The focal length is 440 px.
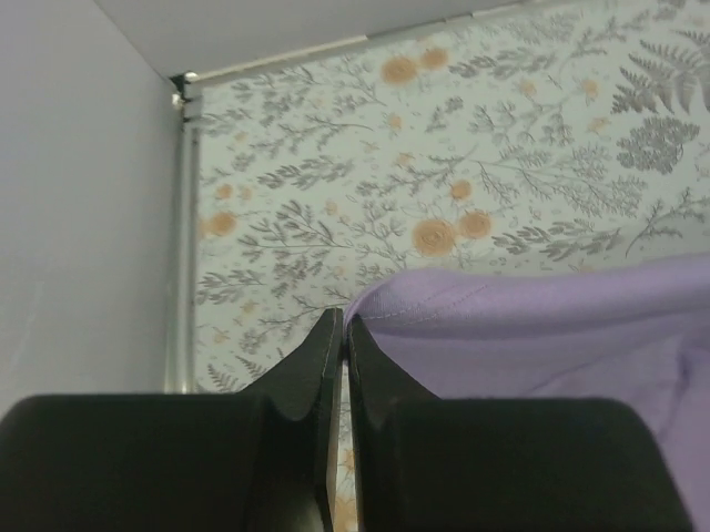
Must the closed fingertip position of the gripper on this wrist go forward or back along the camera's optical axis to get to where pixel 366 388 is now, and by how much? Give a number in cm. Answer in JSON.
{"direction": "back", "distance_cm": 6.7}

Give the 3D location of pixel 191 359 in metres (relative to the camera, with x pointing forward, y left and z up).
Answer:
(0.435, 0.155, -0.090)

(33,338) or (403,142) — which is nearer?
(33,338)

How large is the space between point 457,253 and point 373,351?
1.039ft

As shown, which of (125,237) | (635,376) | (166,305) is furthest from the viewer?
(166,305)

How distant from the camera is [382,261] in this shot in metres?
0.42

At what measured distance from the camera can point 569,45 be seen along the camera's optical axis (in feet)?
1.46

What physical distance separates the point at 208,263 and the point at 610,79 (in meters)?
0.45

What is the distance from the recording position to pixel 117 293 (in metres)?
0.41

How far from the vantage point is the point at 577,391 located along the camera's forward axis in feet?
0.98

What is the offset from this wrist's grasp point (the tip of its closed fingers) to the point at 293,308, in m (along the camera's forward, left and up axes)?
(0.272, 0.050, -0.019)

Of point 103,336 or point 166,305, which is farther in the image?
point 166,305

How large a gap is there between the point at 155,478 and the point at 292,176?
17.83 inches

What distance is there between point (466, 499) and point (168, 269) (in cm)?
51.4

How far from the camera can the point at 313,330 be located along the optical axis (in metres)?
0.12

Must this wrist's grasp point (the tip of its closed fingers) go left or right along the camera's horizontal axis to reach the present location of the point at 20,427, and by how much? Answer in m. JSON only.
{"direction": "left", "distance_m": 0.023}

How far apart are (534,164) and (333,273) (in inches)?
8.62

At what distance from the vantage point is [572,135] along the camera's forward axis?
1.362ft

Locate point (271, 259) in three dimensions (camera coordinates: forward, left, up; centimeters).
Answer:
(44.1, 7.6, 1.0)

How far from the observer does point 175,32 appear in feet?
1.62

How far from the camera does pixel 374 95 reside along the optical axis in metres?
0.48

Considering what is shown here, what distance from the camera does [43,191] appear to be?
0.34 m

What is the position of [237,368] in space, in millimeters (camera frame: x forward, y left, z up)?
(415, 103, -94)

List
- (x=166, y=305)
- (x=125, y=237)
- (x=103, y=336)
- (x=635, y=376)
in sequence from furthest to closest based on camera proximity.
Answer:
(x=166, y=305) > (x=125, y=237) > (x=103, y=336) > (x=635, y=376)

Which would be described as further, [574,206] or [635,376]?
[574,206]

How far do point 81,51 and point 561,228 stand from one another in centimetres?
48.0

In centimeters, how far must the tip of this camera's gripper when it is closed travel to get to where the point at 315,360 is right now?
5.2
